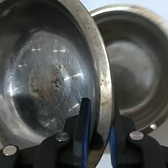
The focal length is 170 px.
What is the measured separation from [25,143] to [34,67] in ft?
0.281

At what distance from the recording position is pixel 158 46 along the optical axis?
21.1 centimetres

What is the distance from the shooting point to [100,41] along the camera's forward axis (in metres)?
0.093

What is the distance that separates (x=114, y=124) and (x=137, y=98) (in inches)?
6.51

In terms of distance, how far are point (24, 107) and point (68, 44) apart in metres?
0.092

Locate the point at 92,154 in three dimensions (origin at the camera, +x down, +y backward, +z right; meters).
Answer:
(0.045, -0.101, 0.005)

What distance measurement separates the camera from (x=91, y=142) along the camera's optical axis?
10.0cm

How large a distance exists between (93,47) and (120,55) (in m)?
0.175

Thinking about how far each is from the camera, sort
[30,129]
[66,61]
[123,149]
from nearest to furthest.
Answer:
1. [123,149]
2. [66,61]
3. [30,129]

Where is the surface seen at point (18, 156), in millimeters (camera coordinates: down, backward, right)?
(34, -70, -31)

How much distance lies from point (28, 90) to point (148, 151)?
0.152 meters

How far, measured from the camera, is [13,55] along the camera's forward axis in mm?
186

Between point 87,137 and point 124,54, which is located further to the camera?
point 124,54

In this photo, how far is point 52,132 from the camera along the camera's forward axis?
175 millimetres

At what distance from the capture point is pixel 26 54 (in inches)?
7.18

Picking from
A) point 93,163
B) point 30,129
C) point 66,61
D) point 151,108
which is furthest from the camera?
point 151,108

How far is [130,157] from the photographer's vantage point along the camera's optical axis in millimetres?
70

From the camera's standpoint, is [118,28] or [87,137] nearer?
[87,137]

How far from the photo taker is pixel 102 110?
0.095 m

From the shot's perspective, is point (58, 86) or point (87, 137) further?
point (58, 86)

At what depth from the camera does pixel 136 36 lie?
0.239m

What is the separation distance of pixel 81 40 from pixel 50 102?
0.075 metres

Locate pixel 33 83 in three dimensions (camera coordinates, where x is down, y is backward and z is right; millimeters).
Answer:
(0, -182, -55)
